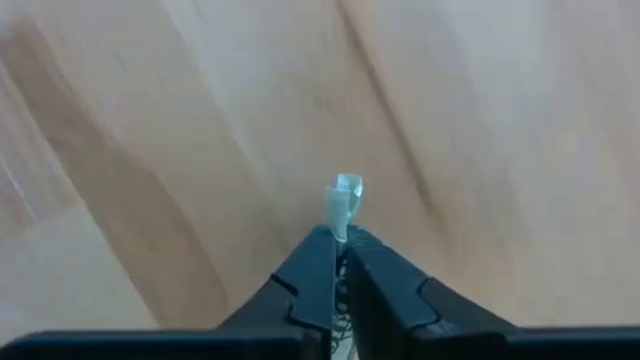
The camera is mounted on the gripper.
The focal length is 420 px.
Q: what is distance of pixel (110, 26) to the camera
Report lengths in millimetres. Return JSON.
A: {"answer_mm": 103}
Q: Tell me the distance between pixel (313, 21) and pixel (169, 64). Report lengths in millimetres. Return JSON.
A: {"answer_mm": 38}
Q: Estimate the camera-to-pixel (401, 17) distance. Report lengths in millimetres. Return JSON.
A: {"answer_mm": 106}
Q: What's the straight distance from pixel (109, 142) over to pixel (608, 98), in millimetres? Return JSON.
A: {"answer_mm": 132}
